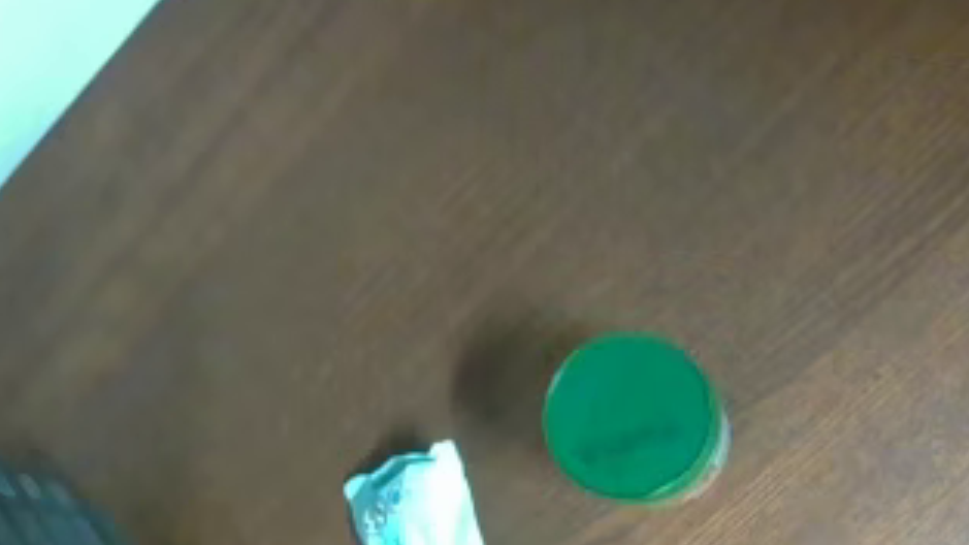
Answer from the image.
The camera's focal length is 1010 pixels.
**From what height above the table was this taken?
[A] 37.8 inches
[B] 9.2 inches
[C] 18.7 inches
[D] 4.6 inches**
C

